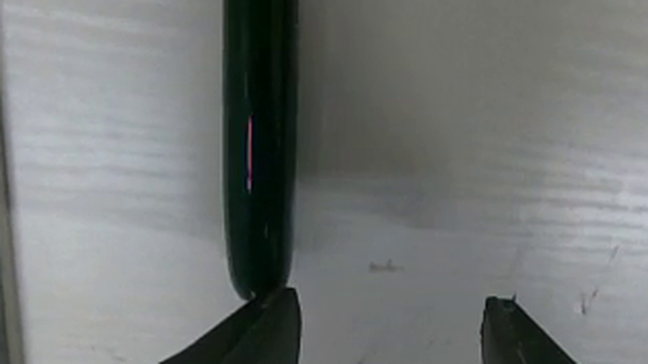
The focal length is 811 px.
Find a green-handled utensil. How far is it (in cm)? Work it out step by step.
Location: (260, 70)
Edge pixels: (223, 9), (296, 10)
Apparent size = √((296 − 223)² + (10 − 9)²) = 73 px
Physical size ≈ 1.2 cm
Depth = focal length × physical size / apparent size = 811 × 1.2 / 73 = 13.3 cm
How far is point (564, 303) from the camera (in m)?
0.18
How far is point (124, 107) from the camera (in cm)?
14.3
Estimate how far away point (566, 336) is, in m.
0.18
